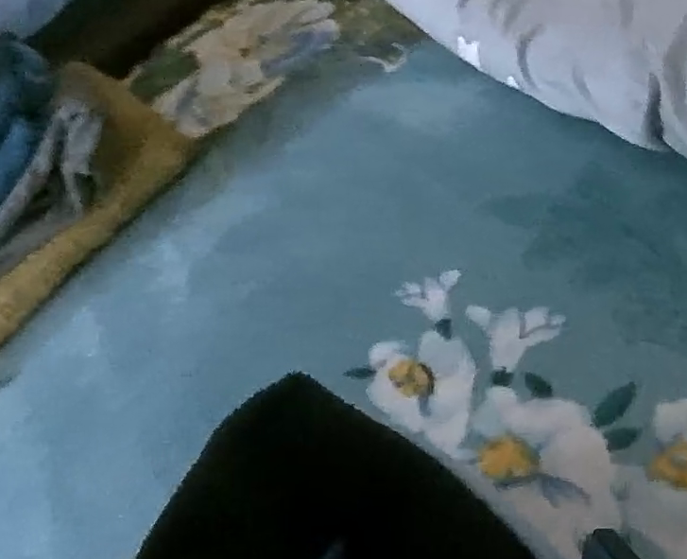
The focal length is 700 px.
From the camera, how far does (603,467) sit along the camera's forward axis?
0.248 m

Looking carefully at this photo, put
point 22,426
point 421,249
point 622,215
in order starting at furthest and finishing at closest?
1. point 22,426
2. point 421,249
3. point 622,215

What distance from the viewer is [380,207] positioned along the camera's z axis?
401 mm

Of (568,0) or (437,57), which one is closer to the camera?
(568,0)

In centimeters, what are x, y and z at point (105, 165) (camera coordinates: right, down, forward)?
(-17.1, -8.5, 48.4)

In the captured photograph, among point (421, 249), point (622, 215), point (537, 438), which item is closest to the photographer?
point (537, 438)

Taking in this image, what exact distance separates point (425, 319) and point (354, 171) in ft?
0.438

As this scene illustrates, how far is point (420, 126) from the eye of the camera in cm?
43.4

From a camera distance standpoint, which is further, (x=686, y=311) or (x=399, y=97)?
(x=399, y=97)

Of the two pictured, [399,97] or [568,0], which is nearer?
[568,0]

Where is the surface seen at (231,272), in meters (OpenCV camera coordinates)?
(-0.068, -0.005, 0.424)

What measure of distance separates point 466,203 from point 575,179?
6.0 cm

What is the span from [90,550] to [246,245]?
0.200 meters

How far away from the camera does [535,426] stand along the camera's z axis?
10.78 inches

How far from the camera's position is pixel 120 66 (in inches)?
27.94

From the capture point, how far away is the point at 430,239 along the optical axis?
368 mm

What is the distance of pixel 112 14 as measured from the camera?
67.5cm

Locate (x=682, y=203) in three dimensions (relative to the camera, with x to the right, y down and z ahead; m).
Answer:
(0.158, -0.040, 0.308)

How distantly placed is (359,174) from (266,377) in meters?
0.142

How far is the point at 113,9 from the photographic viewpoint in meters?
0.673

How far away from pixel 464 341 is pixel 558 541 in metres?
0.106

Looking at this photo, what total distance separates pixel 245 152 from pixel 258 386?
8.29 inches

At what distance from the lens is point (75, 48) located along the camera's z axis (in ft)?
2.204
